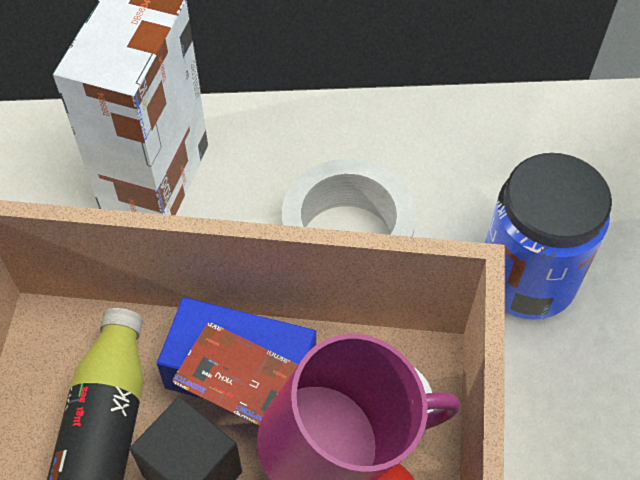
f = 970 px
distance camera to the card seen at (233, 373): 68.4 centimetres
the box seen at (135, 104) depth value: 66.8 centimetres
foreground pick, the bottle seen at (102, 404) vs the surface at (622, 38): The bottle seen at (102, 404)
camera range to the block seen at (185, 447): 64.6 centimetres
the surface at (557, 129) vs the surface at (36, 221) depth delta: 19.1 centimetres
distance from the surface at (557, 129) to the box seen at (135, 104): 39.6 centimetres
